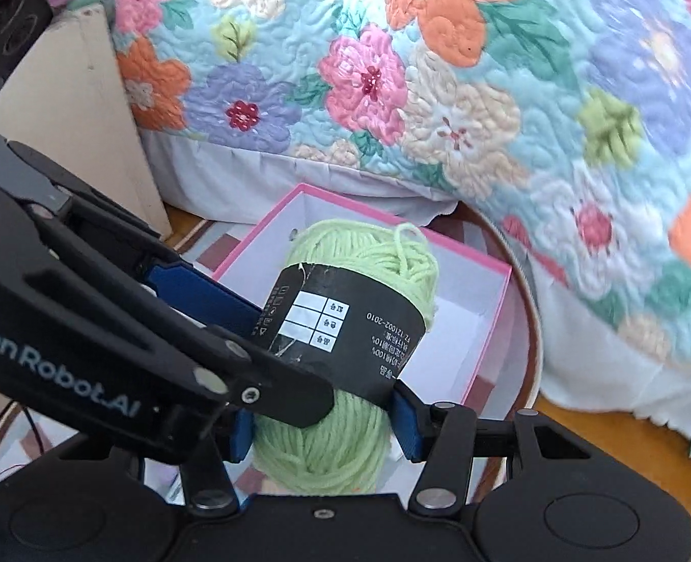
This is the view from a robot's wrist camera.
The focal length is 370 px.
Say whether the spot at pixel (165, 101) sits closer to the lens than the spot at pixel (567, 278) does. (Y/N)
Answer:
N.
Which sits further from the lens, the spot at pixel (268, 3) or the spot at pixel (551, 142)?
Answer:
The spot at pixel (268, 3), I'd say.
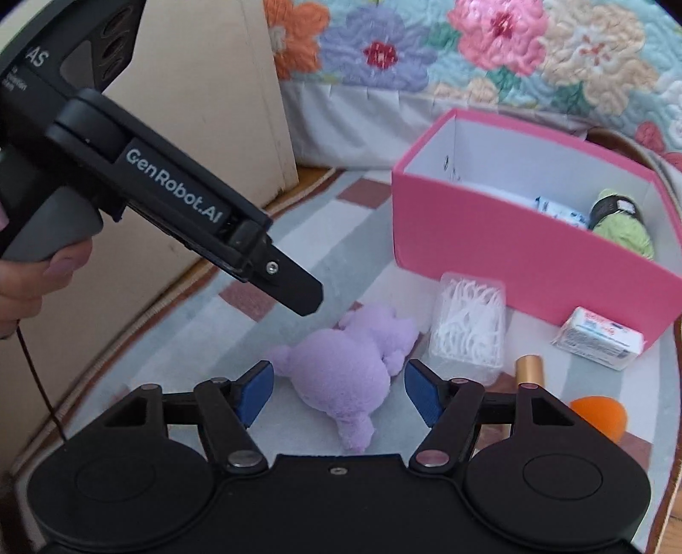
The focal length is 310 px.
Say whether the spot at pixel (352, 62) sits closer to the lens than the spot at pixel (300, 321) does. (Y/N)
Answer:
N.
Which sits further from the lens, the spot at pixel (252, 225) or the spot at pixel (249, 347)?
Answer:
The spot at pixel (249, 347), I'd say.
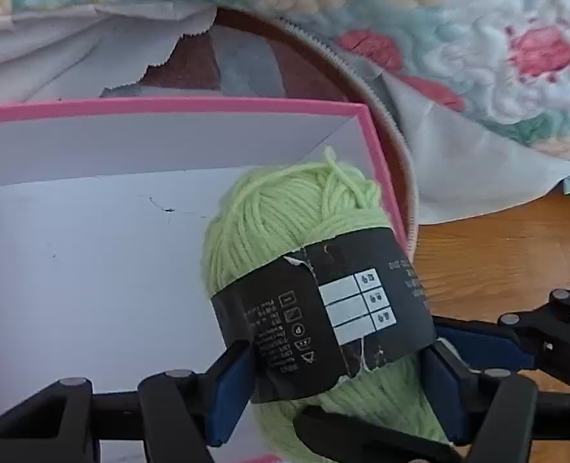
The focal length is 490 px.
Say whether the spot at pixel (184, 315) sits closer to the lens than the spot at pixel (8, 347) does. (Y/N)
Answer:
N.
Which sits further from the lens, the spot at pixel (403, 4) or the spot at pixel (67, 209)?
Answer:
The spot at pixel (67, 209), I'd say.
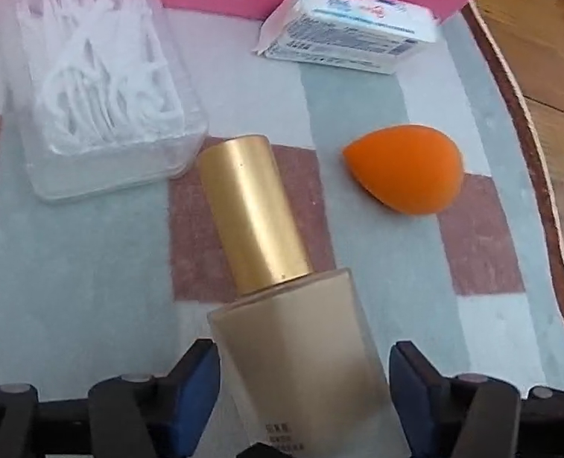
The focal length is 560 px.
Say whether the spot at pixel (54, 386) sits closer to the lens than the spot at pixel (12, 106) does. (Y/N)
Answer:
Y.
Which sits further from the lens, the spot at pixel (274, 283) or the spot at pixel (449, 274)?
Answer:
The spot at pixel (449, 274), I'd say.
